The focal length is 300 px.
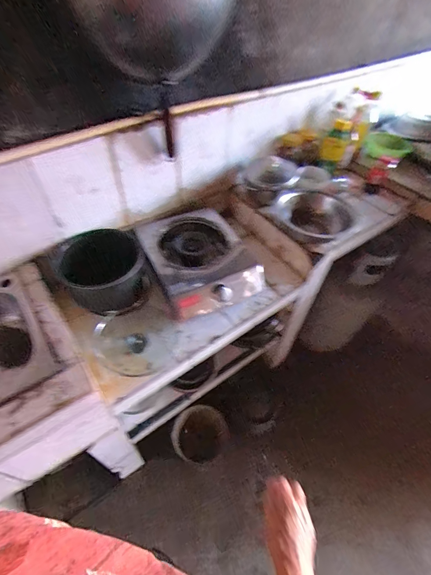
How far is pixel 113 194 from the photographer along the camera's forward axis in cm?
86.7

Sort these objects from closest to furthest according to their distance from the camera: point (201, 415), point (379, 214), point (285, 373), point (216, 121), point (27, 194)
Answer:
point (27, 194), point (216, 121), point (379, 214), point (201, 415), point (285, 373)

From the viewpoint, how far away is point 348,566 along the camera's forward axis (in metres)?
1.068

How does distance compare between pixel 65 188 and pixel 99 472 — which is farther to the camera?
pixel 99 472

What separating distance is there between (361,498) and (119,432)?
3.252 feet

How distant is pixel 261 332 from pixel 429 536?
3.236ft

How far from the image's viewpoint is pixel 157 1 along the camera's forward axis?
50.7cm

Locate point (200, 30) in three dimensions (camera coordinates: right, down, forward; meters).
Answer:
(-0.033, -0.557, 0.647)

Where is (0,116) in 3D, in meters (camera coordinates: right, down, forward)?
(-0.419, -0.334, 0.580)

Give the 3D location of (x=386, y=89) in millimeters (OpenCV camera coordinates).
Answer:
(740, -856, 1289)

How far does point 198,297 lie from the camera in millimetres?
826

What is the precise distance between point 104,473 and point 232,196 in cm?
117.6

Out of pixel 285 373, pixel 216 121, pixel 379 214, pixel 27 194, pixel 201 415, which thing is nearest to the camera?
pixel 27 194

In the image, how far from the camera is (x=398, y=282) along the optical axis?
127.5 cm

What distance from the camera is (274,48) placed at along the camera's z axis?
0.880 meters

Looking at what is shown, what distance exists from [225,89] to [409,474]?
1.581 metres

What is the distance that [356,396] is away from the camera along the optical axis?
54.23 inches

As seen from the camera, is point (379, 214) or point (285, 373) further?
point (285, 373)

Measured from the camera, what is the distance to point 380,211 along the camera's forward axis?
1.134 metres

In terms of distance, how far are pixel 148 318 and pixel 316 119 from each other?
0.965 m

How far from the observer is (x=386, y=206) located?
112.3 centimetres

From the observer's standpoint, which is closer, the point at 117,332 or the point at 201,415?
the point at 117,332

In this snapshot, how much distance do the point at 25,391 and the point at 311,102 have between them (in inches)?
47.95
